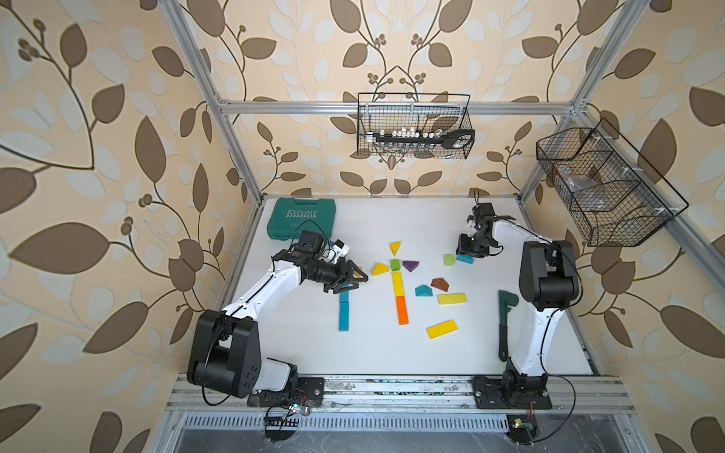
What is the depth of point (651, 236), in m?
0.657
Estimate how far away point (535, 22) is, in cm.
76.6
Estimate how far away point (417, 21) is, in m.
0.764
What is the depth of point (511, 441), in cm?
68.5
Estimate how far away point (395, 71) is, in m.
0.862
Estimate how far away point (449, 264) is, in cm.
101.3
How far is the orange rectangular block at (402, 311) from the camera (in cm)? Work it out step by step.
Edges: (400, 296), (405, 326)
Real size ≈ 9.4 cm
Size in pixels = √((405 - 400)² + (326 - 296)²) = 30 px
Focal length ≈ 280 px
Depth = focal length · real size / size in pixels = 280 · 9.4 / 30 = 87.7 cm
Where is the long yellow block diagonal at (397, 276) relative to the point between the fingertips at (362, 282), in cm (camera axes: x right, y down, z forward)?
11.6, 1.6, 17.6
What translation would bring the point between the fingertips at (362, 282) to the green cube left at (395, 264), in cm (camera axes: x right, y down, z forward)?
11.3, -2.7, 19.7
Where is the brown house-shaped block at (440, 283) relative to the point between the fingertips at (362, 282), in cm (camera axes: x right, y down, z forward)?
25.7, 2.9, 13.2
